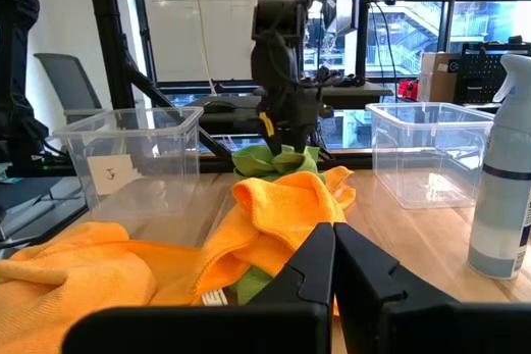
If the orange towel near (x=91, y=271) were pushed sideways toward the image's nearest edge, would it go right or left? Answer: Left.
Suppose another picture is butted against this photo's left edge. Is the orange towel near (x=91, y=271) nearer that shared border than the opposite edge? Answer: Yes.
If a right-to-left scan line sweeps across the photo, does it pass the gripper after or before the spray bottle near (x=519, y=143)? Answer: After.
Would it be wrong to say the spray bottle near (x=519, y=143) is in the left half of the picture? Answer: Yes.
